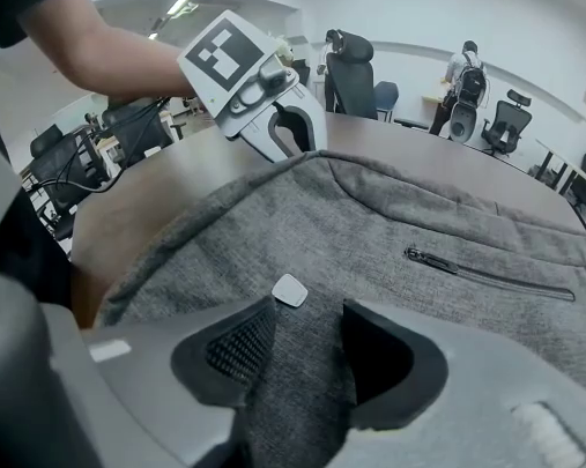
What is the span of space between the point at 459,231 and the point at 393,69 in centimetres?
345.8

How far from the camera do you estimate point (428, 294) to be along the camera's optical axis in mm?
97

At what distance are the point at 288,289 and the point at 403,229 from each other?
107 millimetres

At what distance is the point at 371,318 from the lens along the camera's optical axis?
80 millimetres

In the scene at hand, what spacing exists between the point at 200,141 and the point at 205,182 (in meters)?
0.26

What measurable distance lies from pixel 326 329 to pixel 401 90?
3.51m

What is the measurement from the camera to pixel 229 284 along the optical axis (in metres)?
0.12

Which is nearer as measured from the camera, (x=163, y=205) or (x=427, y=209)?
(x=427, y=209)

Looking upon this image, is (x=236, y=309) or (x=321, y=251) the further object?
(x=321, y=251)

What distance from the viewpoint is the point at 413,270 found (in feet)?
0.36

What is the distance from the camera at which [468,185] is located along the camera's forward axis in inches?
8.00

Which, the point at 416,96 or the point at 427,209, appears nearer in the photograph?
the point at 427,209

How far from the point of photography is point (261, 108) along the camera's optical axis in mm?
149

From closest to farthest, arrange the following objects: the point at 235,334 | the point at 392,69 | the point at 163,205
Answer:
the point at 235,334 < the point at 163,205 < the point at 392,69

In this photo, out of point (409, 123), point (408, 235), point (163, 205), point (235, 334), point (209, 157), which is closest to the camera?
point (235, 334)

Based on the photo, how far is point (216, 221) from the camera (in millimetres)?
140

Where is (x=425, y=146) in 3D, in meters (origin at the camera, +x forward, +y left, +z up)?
(0.306, -0.306, 0.199)

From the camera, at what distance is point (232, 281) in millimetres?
126

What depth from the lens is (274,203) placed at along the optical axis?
0.15 m

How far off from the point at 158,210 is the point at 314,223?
235 mm

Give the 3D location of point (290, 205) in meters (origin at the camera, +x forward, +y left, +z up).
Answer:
(0.150, 0.002, 0.025)

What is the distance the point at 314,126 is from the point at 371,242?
5.43 inches

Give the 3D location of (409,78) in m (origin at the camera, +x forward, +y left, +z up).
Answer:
(1.766, -1.826, 2.454)
